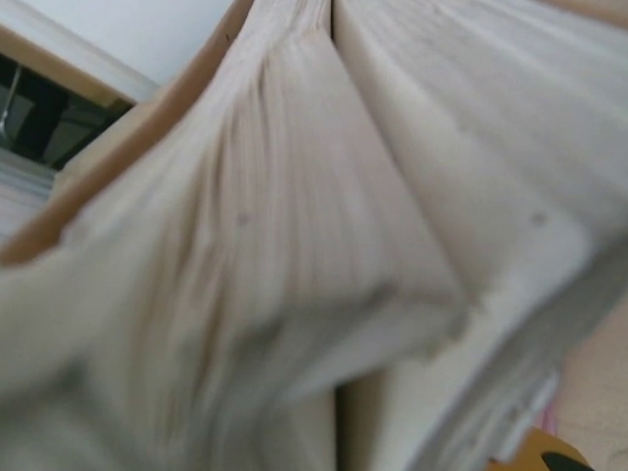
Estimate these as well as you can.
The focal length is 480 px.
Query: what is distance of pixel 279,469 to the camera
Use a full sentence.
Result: The camera is separated from pixel 279,469 by 62 millimetres.
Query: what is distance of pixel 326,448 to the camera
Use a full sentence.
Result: The camera is separated from pixel 326,448 by 66 millimetres.
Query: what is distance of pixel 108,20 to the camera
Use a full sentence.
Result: The camera is separated from pixel 108,20 by 680 millimetres.
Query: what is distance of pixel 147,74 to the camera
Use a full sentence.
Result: The camera is separated from pixel 147,74 by 780 millimetres.
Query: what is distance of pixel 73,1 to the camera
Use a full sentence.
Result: The camera is separated from pixel 73,1 by 653 millimetres.
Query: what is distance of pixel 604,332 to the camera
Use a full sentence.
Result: The camera is separated from pixel 604,332 by 237 millimetres.
